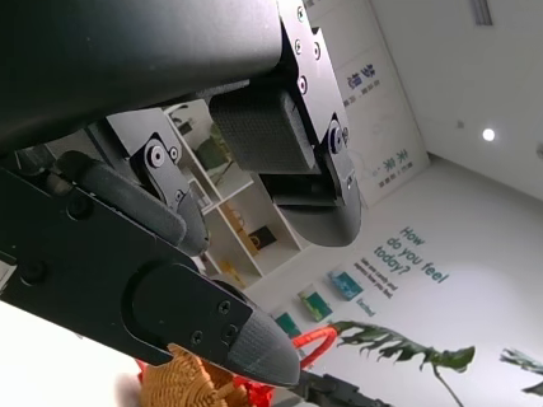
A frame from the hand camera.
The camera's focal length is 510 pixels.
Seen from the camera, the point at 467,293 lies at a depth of 320.1 cm.
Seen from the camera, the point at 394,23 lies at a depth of 364.2 cm.
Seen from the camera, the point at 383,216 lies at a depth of 409.6 cm.
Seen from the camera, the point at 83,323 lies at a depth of 9.7 cm.
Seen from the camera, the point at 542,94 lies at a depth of 282.8 cm.
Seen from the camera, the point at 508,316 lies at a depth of 296.0 cm.
